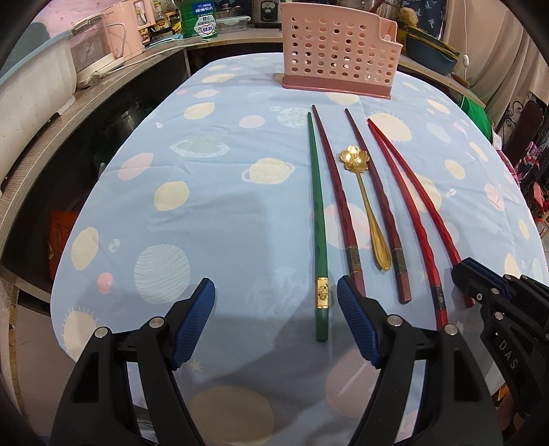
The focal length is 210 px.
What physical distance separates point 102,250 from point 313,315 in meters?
0.18

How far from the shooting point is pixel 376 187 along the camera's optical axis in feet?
0.56

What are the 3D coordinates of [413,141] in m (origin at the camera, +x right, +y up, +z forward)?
(0.176, 0.103, 0.210)

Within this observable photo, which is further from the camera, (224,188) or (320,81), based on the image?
(320,81)

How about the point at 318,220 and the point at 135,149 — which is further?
the point at 135,149

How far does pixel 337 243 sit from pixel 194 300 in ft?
0.33

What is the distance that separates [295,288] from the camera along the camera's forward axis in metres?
0.13

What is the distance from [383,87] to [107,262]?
1.404ft

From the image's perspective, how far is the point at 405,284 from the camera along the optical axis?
0.12m

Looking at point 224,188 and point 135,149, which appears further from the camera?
point 135,149

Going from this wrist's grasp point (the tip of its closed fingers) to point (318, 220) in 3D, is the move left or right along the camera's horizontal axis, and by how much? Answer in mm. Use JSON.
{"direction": "right", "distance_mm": 32}

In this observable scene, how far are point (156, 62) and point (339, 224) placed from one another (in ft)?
1.69

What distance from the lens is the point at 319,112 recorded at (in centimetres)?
23.7

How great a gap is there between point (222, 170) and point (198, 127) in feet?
0.30

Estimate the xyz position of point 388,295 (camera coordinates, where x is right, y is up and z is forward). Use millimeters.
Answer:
(76, -49, 121)

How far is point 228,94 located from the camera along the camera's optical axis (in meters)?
0.28

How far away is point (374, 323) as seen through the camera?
0.234 feet

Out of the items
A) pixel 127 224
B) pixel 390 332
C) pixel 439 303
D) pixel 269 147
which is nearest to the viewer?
pixel 390 332

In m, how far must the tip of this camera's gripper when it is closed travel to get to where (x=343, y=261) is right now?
0.05

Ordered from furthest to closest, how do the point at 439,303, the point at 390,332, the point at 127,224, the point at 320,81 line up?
the point at 320,81 → the point at 127,224 → the point at 439,303 → the point at 390,332

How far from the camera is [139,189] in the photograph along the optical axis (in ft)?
0.58

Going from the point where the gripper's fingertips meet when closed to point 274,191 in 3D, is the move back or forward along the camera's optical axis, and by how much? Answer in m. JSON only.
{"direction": "forward", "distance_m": 0.038}

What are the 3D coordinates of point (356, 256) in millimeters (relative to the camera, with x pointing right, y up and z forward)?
(56, -23, 136)

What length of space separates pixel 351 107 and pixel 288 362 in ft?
0.97

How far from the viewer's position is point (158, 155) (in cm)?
20.1

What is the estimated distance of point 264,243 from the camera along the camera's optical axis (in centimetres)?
14.5

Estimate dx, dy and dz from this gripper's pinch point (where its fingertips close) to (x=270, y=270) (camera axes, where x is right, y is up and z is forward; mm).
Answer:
(-2, 4, 4)
